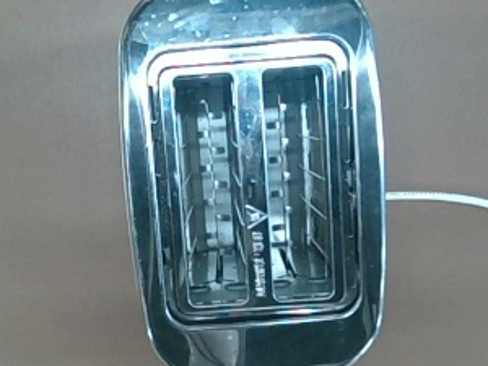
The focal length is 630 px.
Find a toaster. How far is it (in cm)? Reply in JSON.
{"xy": [251, 176], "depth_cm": 37.3}
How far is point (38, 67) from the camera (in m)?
0.548
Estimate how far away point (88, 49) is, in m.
0.545
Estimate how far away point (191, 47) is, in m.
0.364
